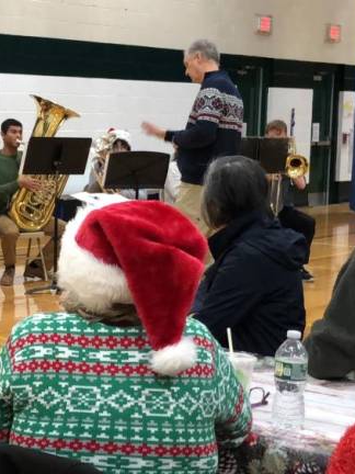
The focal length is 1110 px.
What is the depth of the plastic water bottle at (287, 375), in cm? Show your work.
Edge pixels: (292, 330), (287, 431)
Actual span ≈ 24.1 cm
Span in pixels = √((292 − 287)² + (431 − 330)²) = 101 px
Distance from the camera = focal length × actual span / span in pixels = 1110 × 24.1 / 101 = 264.9 cm
